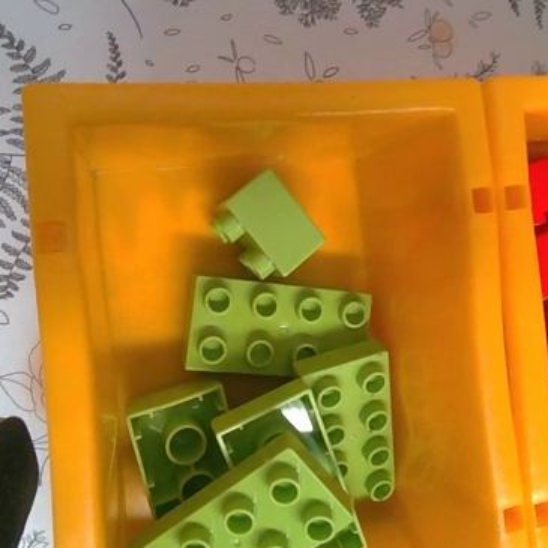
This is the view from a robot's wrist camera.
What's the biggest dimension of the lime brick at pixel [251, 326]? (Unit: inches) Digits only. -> 2.4
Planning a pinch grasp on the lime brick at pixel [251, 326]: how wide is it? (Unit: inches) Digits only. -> 1.2
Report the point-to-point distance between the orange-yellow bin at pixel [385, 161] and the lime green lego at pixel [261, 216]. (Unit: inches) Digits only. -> 2.0
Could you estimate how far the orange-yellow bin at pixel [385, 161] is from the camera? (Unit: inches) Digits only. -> 8.2
